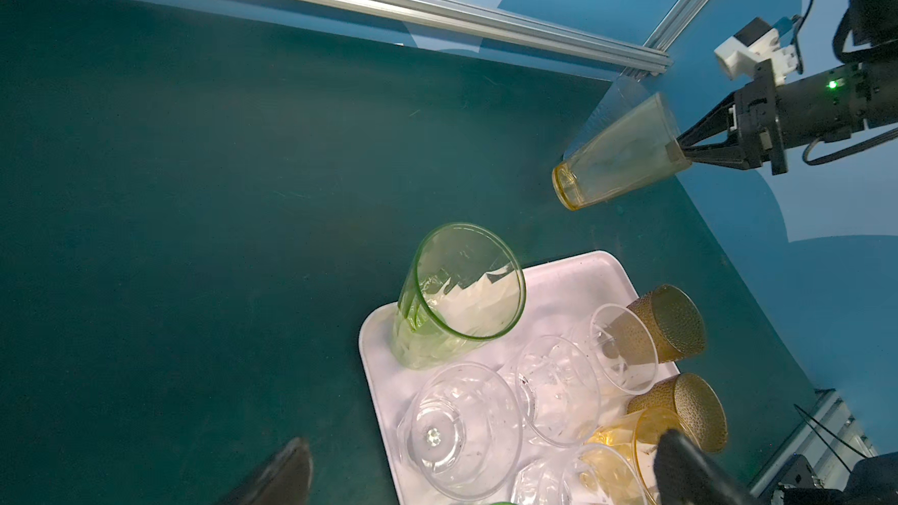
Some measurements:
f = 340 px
the tray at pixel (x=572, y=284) left/right of gripper	Right
gripper advance needed to reach the tray	321 mm
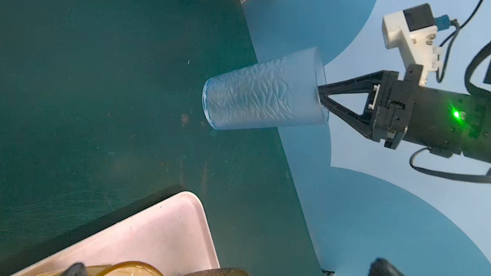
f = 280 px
the tall pale blue tumbler left/right of gripper	Right
gripper advance needed to reach the tall pale blue tumbler	237 mm
